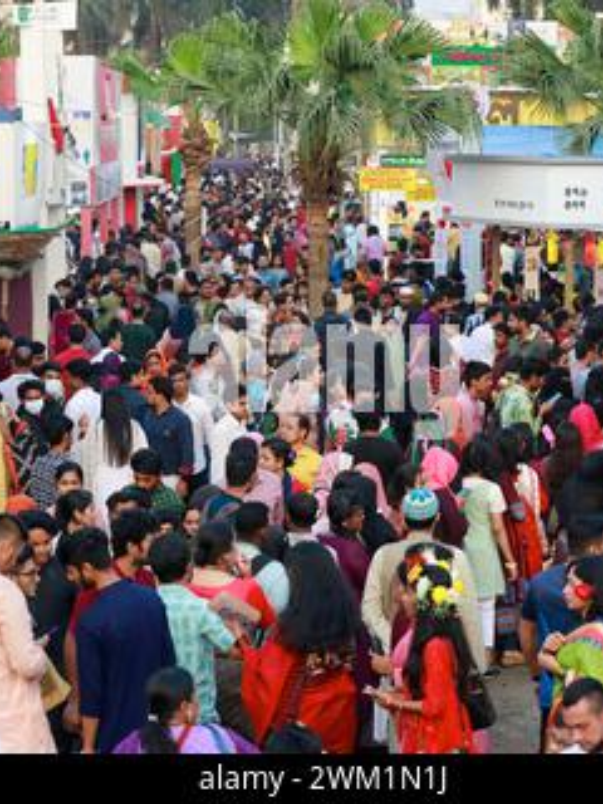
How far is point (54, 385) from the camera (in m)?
19.406
